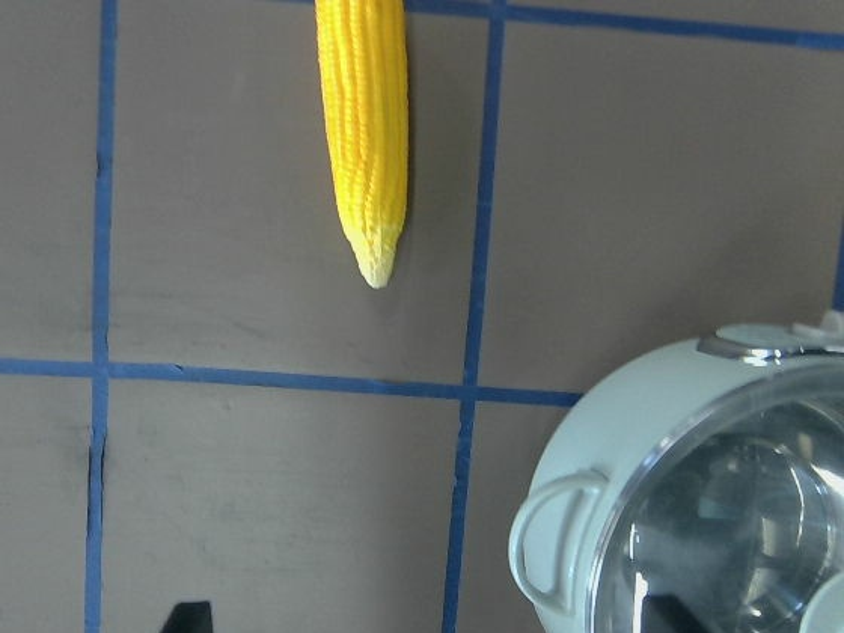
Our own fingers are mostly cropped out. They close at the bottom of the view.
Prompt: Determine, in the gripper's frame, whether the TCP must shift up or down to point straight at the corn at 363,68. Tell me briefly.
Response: Go up.

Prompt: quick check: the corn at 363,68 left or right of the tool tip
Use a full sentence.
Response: To line up with the corn at 363,68, the gripper must shift left.

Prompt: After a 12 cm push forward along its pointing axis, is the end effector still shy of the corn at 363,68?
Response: Yes

